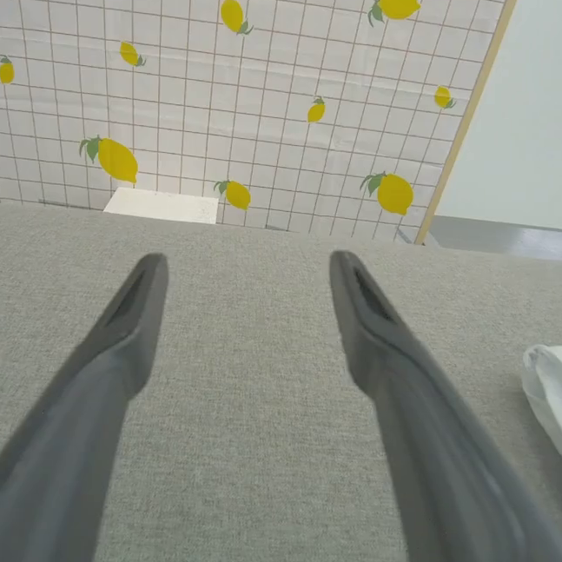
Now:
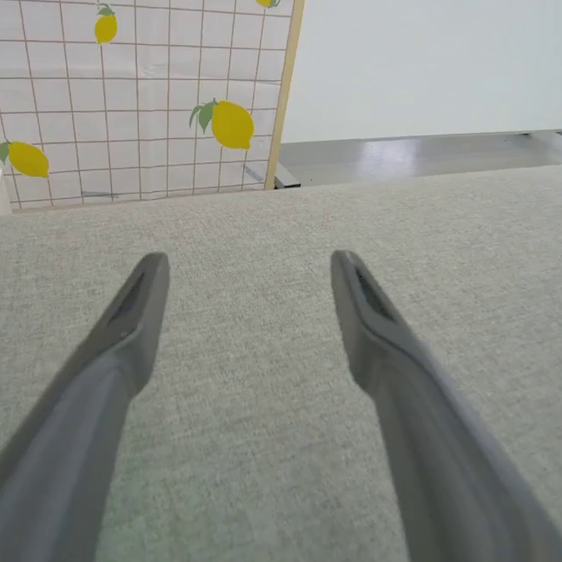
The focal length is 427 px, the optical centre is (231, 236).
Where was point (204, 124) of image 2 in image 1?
[372, 190]
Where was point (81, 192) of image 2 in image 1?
[265, 225]
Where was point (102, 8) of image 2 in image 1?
[316, 98]
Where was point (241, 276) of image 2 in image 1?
[408, 276]
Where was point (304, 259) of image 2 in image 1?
[444, 277]
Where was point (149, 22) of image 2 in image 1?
[348, 111]
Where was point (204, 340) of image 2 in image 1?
[390, 295]
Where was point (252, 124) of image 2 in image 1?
[412, 196]
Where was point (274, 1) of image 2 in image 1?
[450, 103]
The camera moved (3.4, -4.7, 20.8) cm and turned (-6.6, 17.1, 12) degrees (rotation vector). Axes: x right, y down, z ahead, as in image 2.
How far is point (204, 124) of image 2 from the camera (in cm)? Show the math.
In image 1: (372, 190)
Lens distortion: small
Without the rotation = (372, 190) rotated by (6.6, -17.1, -12) degrees = (225, 128)
Disparity in x = 225 - 204 = 21 px
Pixels from centre = 225 - 231 = -6 px
Depth = (focal length · move right - pixels from centre · move ahead) / disparity = (427 · 3.4 - (-6) · 20.8) / 21 = (1451.8 - (-124.8)) / 21 = 1576.6 / 21 = 75.1 cm
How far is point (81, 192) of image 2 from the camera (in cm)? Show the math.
In image 1: (265, 225)
Lens distortion: small
Without the rotation = (265, 225) rotated by (6.6, -17.1, -12) degrees = (128, 181)
Disparity in x = 128 - 81 = 47 px
Pixels from centre = 128 - 231 = -103 px
Depth = (focal length · move right - pixels from centre · move ahead) / disparity = (427 · 3.4 - (-103) · 20.8) / 47 = (1451.8 - (-2142.4)) / 47 = 3594.2 / 47 = 76.5 cm
